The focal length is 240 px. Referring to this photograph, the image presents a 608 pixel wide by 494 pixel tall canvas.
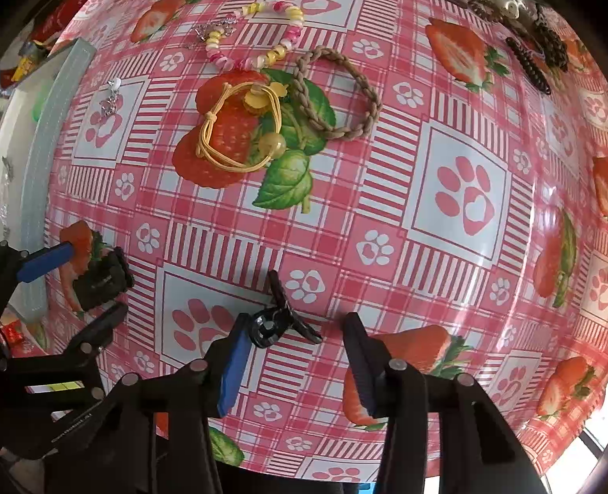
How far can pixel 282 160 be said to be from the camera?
4.63 inches

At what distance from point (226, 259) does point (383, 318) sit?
9.1 cm

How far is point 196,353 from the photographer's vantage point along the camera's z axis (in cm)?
13.1

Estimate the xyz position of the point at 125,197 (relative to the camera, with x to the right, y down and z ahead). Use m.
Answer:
(-0.115, -0.034, 0.122)

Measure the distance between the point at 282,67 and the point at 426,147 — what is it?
3.72 inches

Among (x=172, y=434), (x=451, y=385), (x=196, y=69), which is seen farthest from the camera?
(x=196, y=69)

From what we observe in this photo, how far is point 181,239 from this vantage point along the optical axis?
0.124 metres

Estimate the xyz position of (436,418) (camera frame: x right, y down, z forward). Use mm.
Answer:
(104, 130, 129)

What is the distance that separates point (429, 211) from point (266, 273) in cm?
9.4

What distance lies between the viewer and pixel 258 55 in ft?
0.366

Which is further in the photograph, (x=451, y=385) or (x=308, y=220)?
(x=308, y=220)

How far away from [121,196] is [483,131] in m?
0.241

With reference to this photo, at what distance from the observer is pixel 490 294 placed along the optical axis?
120mm

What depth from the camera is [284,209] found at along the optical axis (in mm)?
120

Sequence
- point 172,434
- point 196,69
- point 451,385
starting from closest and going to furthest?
point 172,434 → point 451,385 → point 196,69

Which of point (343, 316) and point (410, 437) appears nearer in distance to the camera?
point (410, 437)

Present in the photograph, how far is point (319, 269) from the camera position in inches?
4.83

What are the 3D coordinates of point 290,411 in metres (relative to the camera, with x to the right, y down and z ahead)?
(-0.008, 0.108, 0.132)

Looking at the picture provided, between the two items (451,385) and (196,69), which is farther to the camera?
(196,69)

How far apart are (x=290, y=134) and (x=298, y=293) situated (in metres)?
0.083

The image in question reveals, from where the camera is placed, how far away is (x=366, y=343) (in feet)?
0.294

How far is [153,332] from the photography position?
0.432 feet

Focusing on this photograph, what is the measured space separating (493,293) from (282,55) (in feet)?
0.644
